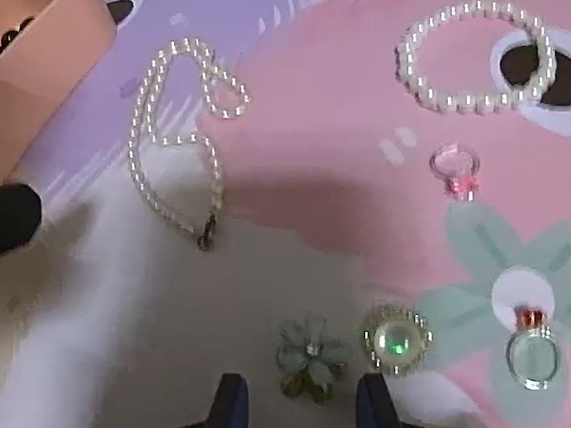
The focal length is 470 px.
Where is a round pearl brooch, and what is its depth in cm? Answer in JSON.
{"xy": [394, 339], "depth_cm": 13.6}
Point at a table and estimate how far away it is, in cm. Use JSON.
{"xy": [267, 273], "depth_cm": 15.2}
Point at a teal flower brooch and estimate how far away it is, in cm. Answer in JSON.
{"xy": [311, 354], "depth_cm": 13.8}
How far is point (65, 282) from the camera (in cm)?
16.5
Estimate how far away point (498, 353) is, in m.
0.128
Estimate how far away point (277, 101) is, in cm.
18.3
